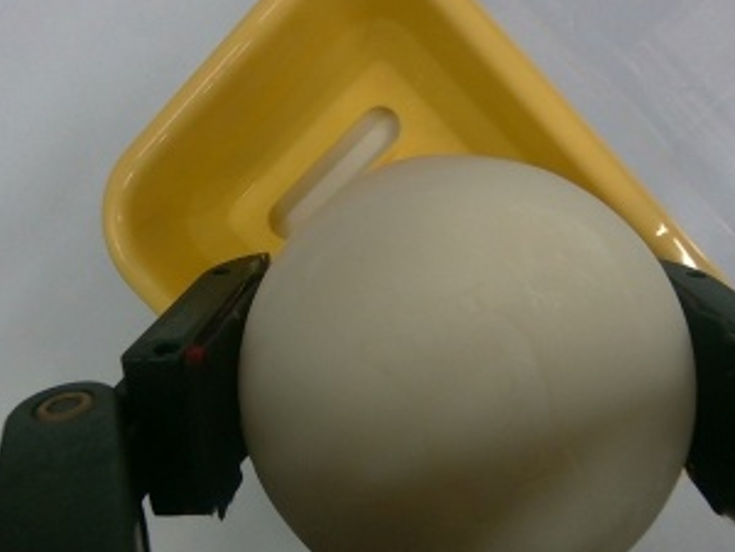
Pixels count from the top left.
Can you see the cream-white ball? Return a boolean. true
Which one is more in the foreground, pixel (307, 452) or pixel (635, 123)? pixel (307, 452)
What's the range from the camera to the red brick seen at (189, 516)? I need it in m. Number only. not in frame
